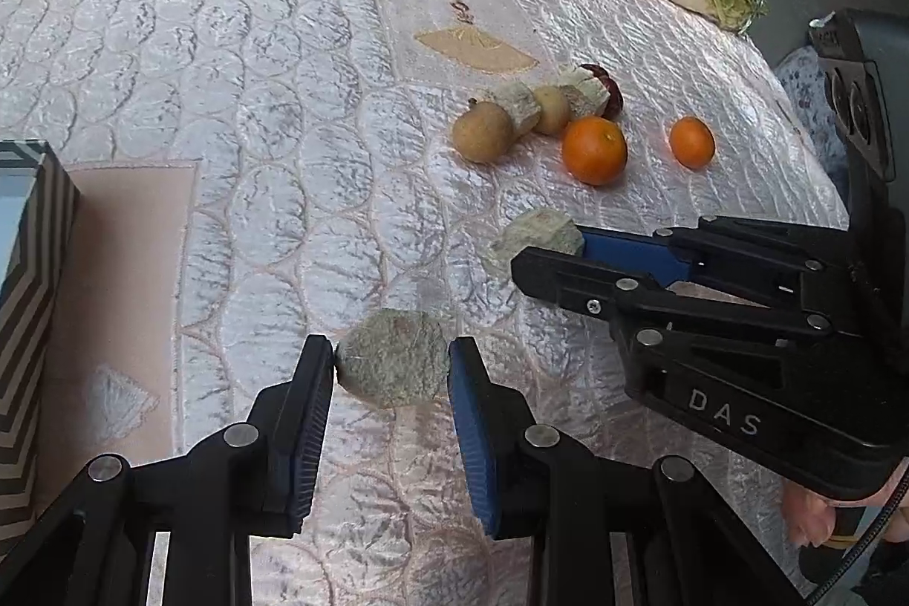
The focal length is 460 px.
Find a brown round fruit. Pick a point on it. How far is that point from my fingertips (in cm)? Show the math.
Where the fingertips would meet: at (386, 362), depth ≈ 13.1 cm
Brown round fruit: at (482, 134), depth ≈ 18.8 cm
Forward = object depth − fingertip depth = 18.8 − 13.1 = 5.7 cm
Right of the fingertips ≈ 4.1 cm
Down from the fingertips ≈ -8.1 cm
Distance = √(forward² + right² + down²) = √(5.7² + 4.1² + (-8.1)²) = 10.7 cm
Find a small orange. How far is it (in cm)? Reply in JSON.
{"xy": [593, 141], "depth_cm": 19.6}
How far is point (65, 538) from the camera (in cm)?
4.9
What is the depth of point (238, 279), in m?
0.158
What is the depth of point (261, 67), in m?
0.202
